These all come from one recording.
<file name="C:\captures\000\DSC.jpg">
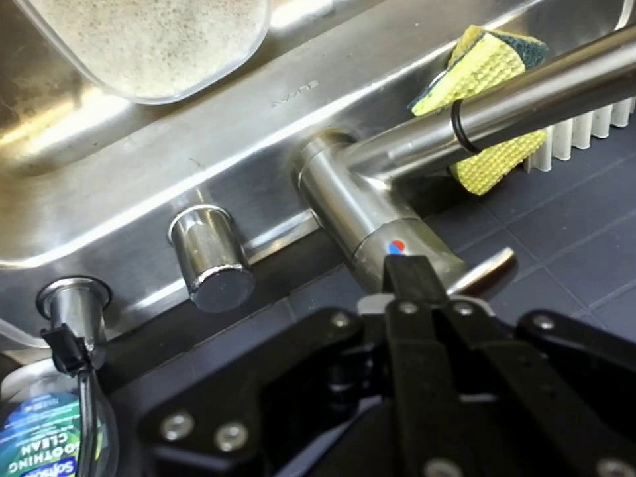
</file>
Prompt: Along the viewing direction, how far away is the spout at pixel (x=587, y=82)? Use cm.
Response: 20.4

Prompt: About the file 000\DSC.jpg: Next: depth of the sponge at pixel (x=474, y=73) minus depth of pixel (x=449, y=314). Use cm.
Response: 17.9

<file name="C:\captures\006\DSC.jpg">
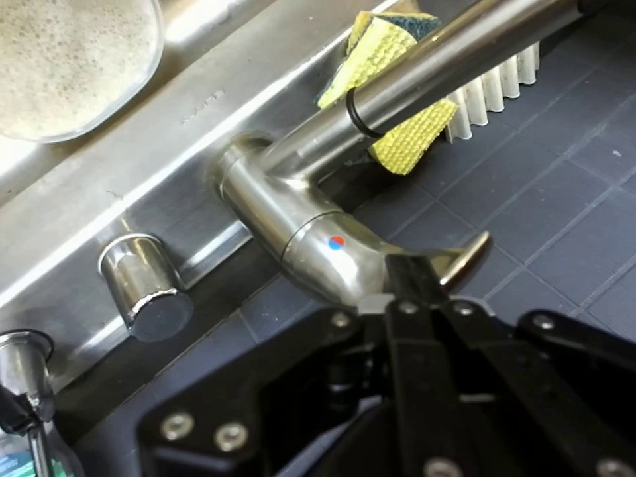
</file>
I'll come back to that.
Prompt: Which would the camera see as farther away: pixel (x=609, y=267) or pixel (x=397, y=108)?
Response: pixel (x=609, y=267)

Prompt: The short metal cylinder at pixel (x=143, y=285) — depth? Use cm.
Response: 30.4

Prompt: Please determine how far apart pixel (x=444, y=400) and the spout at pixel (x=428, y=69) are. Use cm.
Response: 17.3

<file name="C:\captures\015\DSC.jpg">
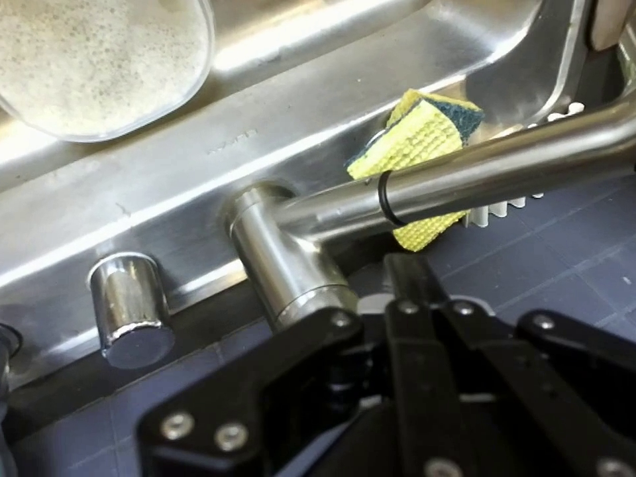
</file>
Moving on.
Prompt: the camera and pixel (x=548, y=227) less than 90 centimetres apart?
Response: Yes

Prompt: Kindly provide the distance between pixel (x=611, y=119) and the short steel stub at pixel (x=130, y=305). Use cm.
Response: 26.4

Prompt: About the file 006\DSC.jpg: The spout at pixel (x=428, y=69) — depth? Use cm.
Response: 22.0

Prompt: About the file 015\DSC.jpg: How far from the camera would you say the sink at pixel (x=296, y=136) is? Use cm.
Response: 33.5

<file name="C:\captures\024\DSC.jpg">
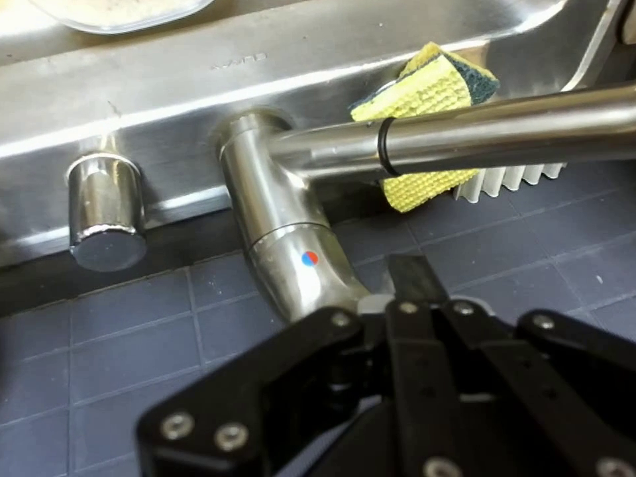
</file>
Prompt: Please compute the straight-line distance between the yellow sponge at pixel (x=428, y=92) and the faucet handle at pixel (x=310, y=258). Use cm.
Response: 13.1

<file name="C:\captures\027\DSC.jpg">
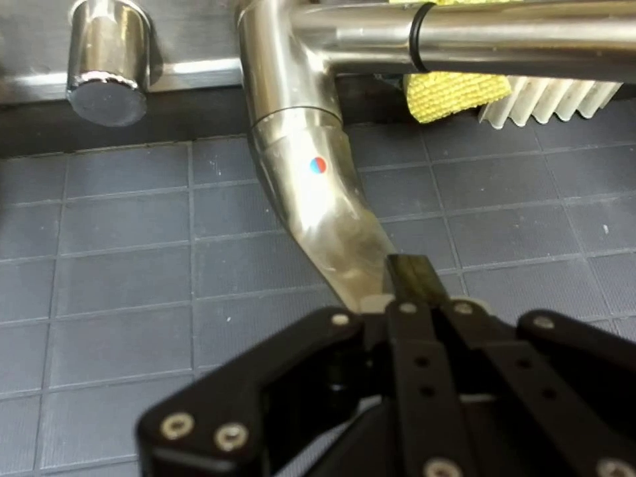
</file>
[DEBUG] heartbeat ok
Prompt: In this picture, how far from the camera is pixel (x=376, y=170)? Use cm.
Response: 40.1

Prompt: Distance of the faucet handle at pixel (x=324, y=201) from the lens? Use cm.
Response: 23.1

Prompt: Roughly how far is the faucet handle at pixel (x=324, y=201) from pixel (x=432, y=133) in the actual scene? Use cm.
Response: 22.2

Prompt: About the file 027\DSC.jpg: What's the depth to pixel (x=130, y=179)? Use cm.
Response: 39.5

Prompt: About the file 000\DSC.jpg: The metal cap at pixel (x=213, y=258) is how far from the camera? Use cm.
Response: 30.7

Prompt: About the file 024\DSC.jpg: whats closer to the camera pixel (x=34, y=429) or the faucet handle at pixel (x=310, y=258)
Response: faucet handle at pixel (x=310, y=258)

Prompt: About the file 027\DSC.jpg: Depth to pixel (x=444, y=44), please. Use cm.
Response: 21.1

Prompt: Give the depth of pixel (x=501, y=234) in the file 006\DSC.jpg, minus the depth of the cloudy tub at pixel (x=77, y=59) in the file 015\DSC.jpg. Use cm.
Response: 6.9

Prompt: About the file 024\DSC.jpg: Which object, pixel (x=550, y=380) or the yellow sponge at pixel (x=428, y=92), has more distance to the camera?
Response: yellow sponge at pixel (x=428, y=92)

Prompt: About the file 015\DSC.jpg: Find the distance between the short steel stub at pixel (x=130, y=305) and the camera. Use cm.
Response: 29.4

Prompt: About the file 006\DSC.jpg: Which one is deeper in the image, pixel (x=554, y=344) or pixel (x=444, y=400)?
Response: pixel (x=554, y=344)

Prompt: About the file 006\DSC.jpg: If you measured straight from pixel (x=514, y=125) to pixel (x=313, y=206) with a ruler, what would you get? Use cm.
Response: 25.1

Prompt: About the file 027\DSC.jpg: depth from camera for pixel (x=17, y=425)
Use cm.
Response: 30.7

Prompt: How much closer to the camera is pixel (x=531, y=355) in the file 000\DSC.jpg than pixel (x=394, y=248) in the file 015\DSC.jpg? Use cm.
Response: 34.6

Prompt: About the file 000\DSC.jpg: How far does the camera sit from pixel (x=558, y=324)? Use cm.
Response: 11.8

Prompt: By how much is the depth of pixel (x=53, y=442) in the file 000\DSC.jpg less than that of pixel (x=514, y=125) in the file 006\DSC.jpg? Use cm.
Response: 9.3

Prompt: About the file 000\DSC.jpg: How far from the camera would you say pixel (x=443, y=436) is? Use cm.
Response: 7.4

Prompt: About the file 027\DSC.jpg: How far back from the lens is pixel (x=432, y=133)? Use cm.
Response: 41.8

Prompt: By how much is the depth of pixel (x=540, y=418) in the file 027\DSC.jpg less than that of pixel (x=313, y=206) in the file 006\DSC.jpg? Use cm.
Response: 20.4

